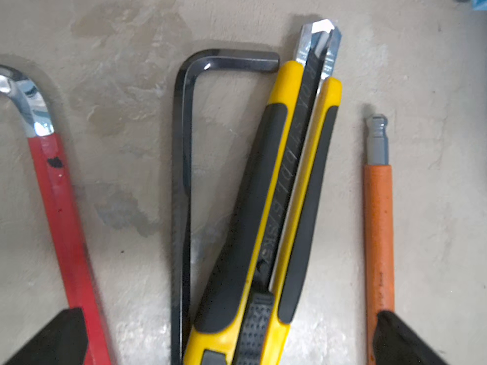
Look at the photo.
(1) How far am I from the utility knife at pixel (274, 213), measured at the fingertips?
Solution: The distance separating the utility knife at pixel (274, 213) from the fingertips is 2.0 inches.
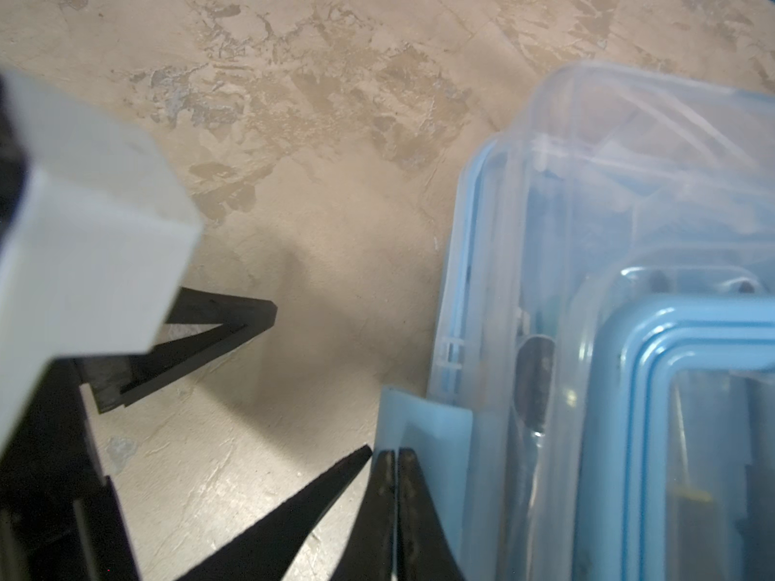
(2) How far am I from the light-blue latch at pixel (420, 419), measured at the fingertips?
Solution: The distance separating the light-blue latch at pixel (420, 419) from the fingertips is 0.7 inches.
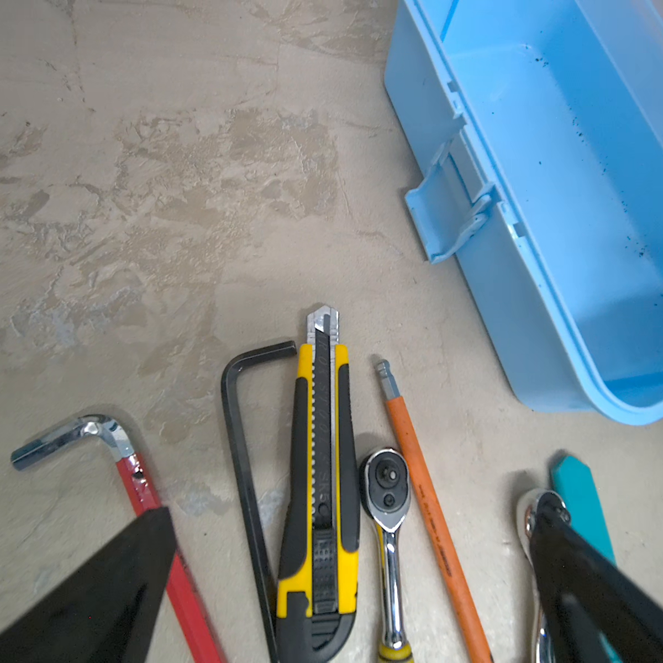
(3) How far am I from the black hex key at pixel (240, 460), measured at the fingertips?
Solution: The distance separating the black hex key at pixel (240, 460) from the fingertips is 4.5 inches.
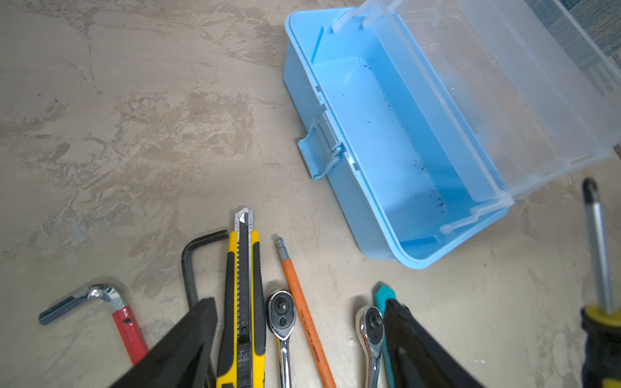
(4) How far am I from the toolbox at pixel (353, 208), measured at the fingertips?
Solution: The distance separating the toolbox at pixel (353, 208) from the fingertips is 5.7 inches.
